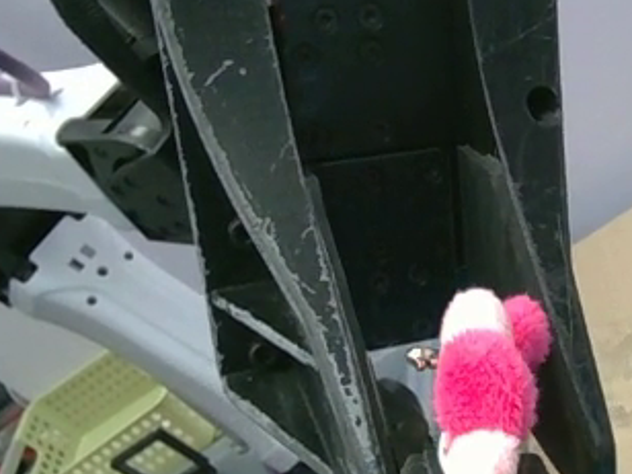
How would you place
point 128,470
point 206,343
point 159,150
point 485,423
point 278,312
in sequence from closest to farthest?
point 485,423 < point 278,312 < point 159,150 < point 206,343 < point 128,470

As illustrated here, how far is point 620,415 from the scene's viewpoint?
594 millimetres

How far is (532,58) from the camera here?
7.45 inches

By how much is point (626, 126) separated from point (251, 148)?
2.100ft

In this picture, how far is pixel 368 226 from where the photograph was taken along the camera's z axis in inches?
8.50

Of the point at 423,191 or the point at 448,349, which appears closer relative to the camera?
the point at 448,349

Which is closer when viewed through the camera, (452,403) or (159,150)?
(452,403)

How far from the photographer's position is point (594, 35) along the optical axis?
27.95 inches

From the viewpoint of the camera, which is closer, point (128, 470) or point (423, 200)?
point (423, 200)

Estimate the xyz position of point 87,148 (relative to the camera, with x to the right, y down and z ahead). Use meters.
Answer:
(-0.085, -0.034, 0.366)

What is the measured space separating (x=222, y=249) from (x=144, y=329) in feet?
1.137

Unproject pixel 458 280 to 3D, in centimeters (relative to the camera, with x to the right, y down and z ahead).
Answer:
(3.6, 1.1, 22.2)

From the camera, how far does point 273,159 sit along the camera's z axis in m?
0.180

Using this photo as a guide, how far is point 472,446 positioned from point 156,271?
455 mm

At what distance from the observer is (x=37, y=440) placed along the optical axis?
3.935 ft

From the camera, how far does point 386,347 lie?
23.0cm

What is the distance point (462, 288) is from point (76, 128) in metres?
0.214

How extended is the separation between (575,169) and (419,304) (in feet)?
1.956

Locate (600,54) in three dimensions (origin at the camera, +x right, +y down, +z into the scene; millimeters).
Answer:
(237, -154, 719)

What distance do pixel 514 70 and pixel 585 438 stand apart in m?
0.080

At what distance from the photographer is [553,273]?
0.170m

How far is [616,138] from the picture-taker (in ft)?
2.475

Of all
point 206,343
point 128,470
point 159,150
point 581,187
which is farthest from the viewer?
point 128,470
